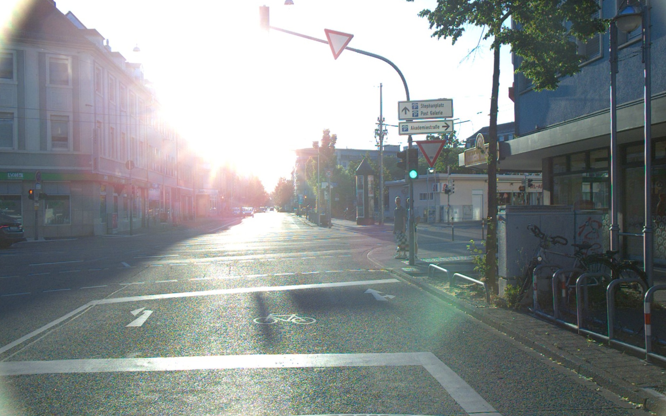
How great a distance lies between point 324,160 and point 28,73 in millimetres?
25312

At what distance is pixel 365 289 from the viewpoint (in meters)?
11.0

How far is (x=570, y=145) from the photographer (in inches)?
544

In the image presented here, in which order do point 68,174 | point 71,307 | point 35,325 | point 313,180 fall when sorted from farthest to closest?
point 313,180 → point 68,174 → point 71,307 → point 35,325

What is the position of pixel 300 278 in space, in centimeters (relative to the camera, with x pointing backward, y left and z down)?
(-1264, 72, 151)

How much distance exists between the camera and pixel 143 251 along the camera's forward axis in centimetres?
2119

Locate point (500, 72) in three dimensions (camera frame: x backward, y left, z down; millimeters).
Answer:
(-10443, -3110, -2399)

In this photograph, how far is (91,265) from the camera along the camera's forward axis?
16180 millimetres

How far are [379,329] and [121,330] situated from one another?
331 cm

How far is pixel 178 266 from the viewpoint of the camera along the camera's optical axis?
15660mm

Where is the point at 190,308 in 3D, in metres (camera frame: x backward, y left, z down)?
(-8.80, 2.21, 1.49)

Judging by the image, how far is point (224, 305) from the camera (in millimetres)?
9125

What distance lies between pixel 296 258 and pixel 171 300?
852cm

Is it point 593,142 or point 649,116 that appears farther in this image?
point 593,142

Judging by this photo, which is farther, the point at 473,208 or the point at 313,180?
the point at 313,180

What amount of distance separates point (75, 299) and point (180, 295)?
5.85 ft

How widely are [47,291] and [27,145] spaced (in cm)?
2607

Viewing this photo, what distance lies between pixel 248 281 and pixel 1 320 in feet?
16.1

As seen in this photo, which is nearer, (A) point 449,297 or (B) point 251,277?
(A) point 449,297

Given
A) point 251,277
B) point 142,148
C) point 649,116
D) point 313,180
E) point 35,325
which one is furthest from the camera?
point 313,180

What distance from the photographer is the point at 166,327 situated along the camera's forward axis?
7.39 metres

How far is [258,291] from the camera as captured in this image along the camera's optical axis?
10.6m

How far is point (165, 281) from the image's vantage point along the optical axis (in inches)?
482
